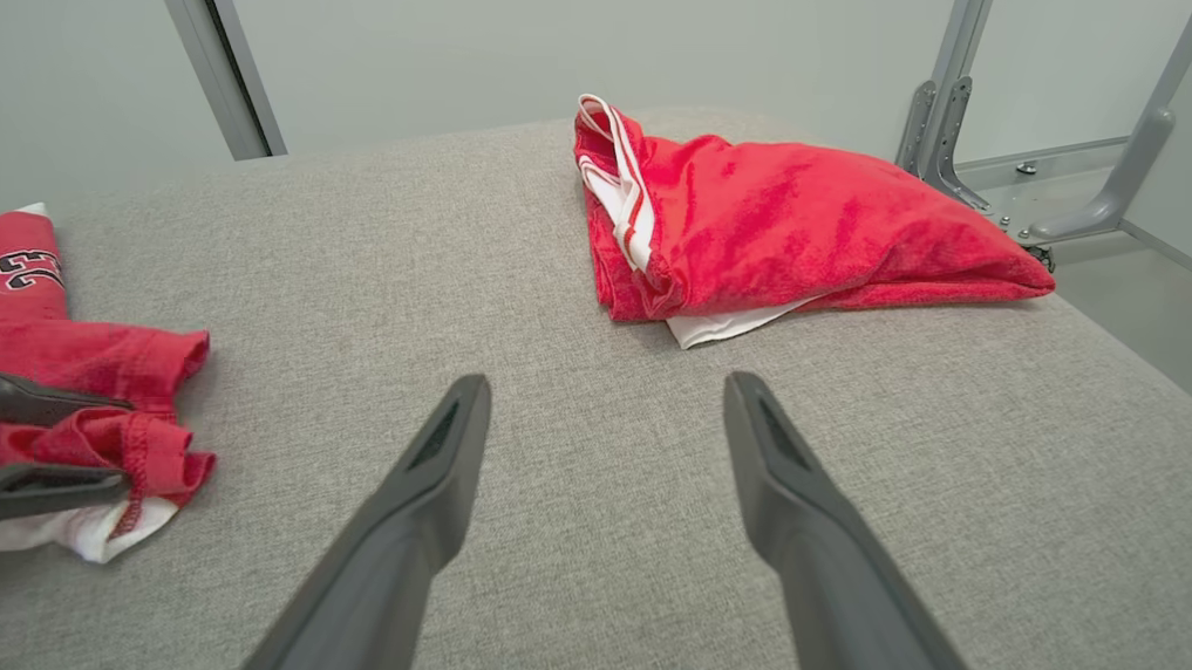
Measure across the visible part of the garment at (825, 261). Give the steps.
Physical span ~ 19.9 cm
Endpoints: (587, 210), (1002, 300)
Apparent span = sqrt((1002 - 587)**2 + (300 - 210)**2) = 425 px
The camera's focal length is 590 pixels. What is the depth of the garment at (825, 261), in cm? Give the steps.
Distance from the camera = focal length * physical span / apparent span = 590 * 19.9 / 425 = 27.6 cm
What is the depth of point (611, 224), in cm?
28.7
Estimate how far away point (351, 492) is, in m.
0.18
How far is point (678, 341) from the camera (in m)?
0.23
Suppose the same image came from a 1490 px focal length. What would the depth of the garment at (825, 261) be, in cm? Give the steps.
Distance from the camera = focal length * physical span / apparent span = 1490 * 19.9 / 425 = 69.8 cm
